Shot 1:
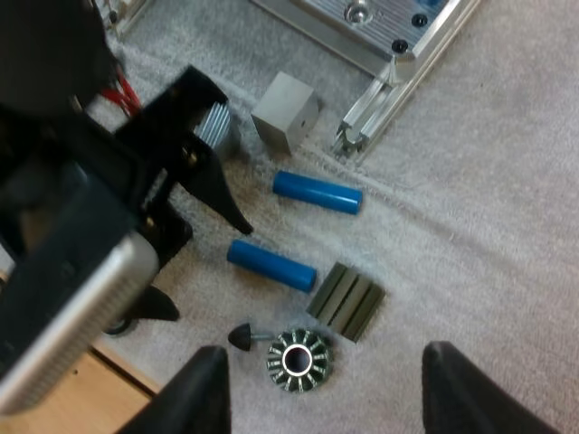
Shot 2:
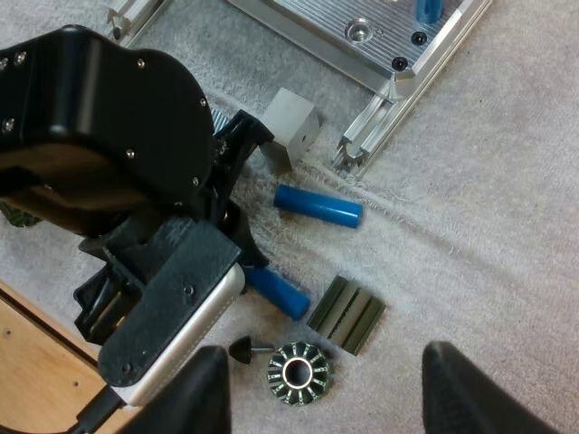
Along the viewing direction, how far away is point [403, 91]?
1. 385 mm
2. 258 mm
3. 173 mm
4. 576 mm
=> 1
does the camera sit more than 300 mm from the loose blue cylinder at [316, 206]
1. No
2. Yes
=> 2
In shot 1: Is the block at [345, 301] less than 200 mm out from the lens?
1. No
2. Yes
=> 1
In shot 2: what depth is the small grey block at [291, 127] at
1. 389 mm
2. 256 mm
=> 1
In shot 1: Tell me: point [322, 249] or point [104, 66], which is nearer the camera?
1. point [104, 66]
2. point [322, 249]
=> 1
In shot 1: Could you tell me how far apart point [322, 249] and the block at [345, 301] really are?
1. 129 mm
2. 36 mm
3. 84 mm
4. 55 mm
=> 4
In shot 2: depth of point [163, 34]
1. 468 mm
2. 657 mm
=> 1
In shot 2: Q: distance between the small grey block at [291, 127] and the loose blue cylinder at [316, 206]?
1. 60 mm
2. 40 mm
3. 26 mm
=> 1
